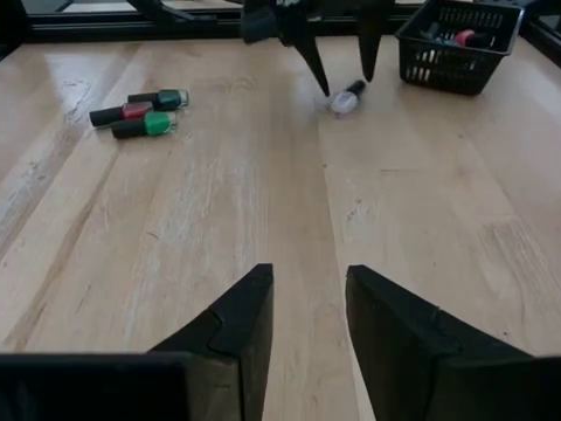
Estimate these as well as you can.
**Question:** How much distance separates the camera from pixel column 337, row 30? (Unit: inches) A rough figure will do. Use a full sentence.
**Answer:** Relative to the camera, pixel column 337, row 30 sits at a depth of 21 inches.

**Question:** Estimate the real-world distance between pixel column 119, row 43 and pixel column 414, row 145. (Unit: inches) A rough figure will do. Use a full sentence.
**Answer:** A straight line from pixel column 119, row 43 to pixel column 414, row 145 would be 17 inches long.

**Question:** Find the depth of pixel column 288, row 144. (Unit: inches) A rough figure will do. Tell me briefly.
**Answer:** The depth at pixel column 288, row 144 is 14 inches.

